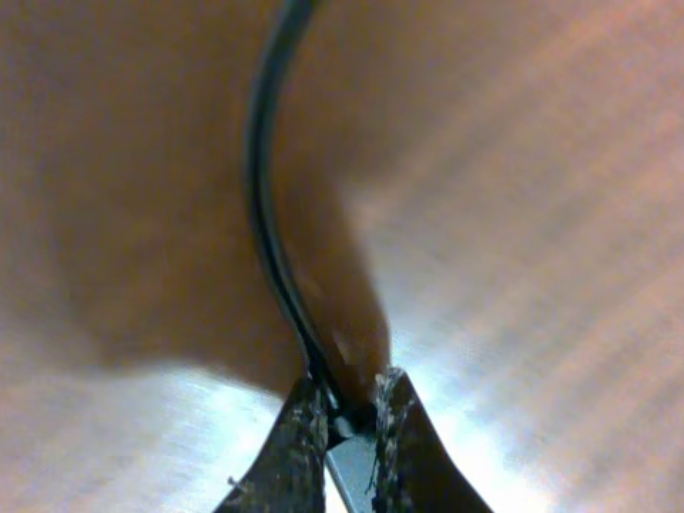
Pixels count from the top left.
### How much extra depth does point column 460, row 428 have over point column 67, row 366?
22mm

### depth of point column 613, row 425
[A] 120mm
[B] 238mm
A

### I want to know how far point column 649, row 257 is from point column 140, row 63.
[A] 165mm
[B] 50mm
[C] 111mm
[D] 75mm
C

### At what distance from the camera does point column 140, row 63 appear?
[A] 42mm
[B] 74mm
B

### From where this photo was taken, how far away is point column 649, row 257?
[A] 434mm
[B] 104mm
[C] 213mm
[D] 51mm
B

